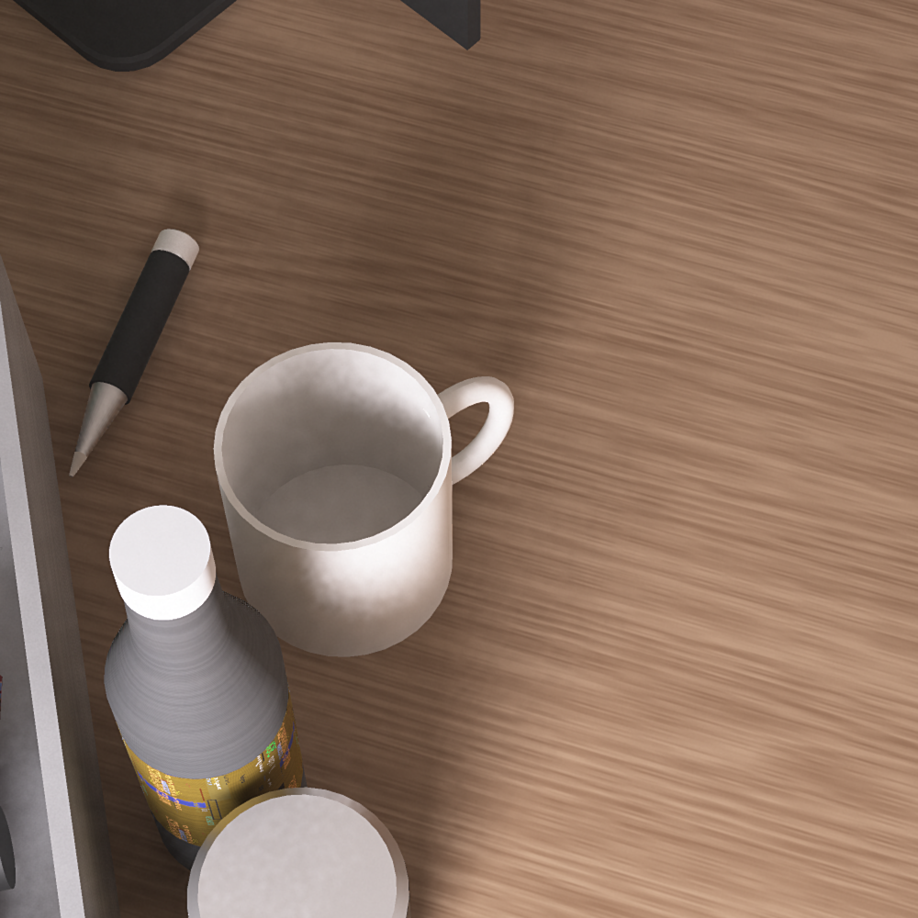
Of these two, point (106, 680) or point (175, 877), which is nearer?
point (106, 680)

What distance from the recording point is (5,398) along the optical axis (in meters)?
0.801

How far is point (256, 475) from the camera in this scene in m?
0.886

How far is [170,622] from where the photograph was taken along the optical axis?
661mm

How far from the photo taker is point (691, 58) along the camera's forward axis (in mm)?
1025

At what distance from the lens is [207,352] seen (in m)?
0.950

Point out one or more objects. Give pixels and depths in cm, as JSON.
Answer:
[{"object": "marker", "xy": [135, 337], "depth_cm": 93.2}, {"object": "mug", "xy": [346, 481], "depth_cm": 91.5}]

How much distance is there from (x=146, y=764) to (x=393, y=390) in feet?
0.620

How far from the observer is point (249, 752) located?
73.3 centimetres

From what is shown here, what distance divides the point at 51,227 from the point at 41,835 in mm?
285

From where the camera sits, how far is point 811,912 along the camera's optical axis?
83.3 cm

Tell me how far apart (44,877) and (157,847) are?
0.044m

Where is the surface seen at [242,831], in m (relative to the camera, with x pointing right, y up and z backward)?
(-0.073, -0.125, -0.734)

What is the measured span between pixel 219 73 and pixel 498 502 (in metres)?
0.259

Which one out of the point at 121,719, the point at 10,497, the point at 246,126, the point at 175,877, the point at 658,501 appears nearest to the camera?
the point at 121,719

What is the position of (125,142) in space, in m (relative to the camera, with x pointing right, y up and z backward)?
(-0.153, 0.145, -1.002)

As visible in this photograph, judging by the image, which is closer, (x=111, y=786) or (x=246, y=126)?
(x=111, y=786)

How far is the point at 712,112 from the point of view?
101.0 cm
